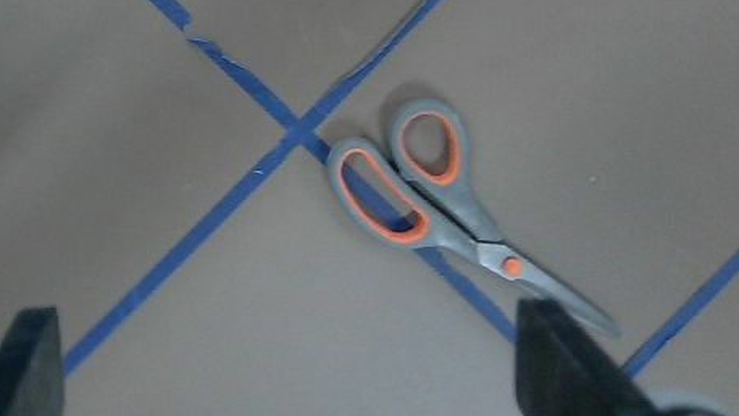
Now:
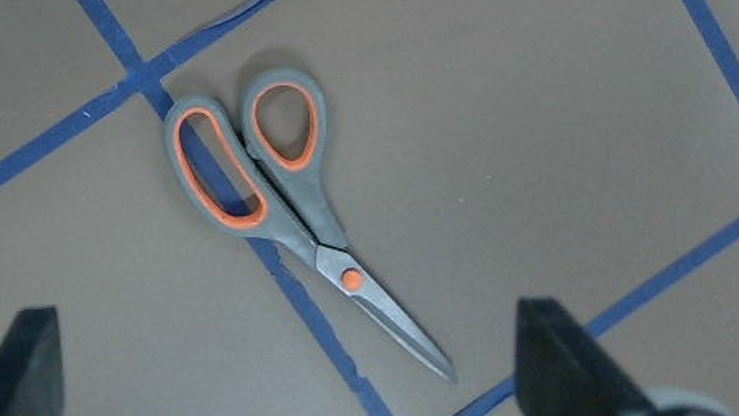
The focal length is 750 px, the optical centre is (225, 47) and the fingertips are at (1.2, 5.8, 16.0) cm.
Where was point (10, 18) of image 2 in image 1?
[181, 106]
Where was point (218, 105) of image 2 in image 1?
[369, 142]
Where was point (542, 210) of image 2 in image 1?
[667, 174]
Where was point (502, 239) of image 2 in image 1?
[636, 206]
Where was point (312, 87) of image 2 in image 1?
[446, 111]
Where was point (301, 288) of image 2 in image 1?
[468, 282]
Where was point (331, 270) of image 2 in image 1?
[492, 261]
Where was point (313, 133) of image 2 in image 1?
[455, 149]
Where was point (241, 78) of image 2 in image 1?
[383, 115]
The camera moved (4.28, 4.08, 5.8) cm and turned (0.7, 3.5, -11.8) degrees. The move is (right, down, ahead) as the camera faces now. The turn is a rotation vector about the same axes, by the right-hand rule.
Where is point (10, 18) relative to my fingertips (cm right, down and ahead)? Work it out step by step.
In image 1: (181, 106)
Lens distortion: small
With the camera's turn undone = (181, 106) rotated by (-0.7, -3.5, 11.8) degrees = (123, 101)
Shift in x = 123 - 10 = 113 px
Pixels from centre = 123 - 225 = -102 px
Depth = (focal length × move right - pixels from centre × move ahead) / shift = (750 × 4.28 - (-102) × 5.8) / 113 = (3210 - (-591.6)) / 113 = 3801.6 / 113 = 33.6 cm
Right of the camera = (x - centre x) × depth / focal length = (10 - 225) × 33.6 / 750 = -9.6 cm
Down from the camera = (y - centre y) × depth / focal length = (18 - 47) × 33.6 / 750 = -1.3 cm
From the fingertips = (right, down, depth) - fingertips = (-9.6, -1.3, 33.6) - (1.2, 5.8, 16.0) = (-10.8, -7.1, 17.6) cm
Between the fingers? no
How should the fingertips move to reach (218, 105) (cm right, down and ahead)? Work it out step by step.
In image 1: (369, 142)
Lens distortion: small
With the camera's turn undone = (369, 142) rotated by (-0.7, -3.5, 11.8) degrees = (299, 173)
Shift in x = 299 - 218 = 81 px
Pixels from centre = 299 - 225 = 74 px
Depth = (focal length × move right - pixels from centre × move ahead) / shift = (750 × 4.28 - 74 × 5.8) / 81 = (3210 - 429.2) / 81 = 2780.8 / 81 = 34.3 cm
Right of the camera = (x - centre x) × depth / focal length = (218 - 225) × 34.3 / 750 = -0.3 cm
Down from the camera = (y - centre y) × depth / focal length = (105 - 47) × 34.3 / 750 = 2.7 cm
From the fingertips = (right, down, depth) - fingertips = (-0.3, 2.7, 34.3) - (1.2, 5.8, 16.0) = (-1.5, -3.1, 18.3) cm
Between the fingers? no
